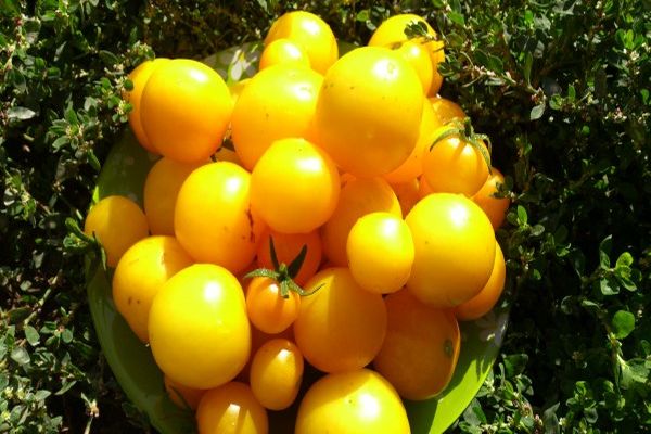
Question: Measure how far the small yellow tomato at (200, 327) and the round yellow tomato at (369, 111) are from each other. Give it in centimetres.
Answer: Roughly 13 centimetres.

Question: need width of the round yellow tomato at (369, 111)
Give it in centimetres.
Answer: 5 centimetres, roughly.

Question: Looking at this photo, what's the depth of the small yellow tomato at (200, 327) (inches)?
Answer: Roughly 20 inches from the viewpoint.

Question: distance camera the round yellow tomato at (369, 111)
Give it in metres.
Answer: About 0.52 metres.

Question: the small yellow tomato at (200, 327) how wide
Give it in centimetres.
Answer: Somewhere near 5 centimetres.

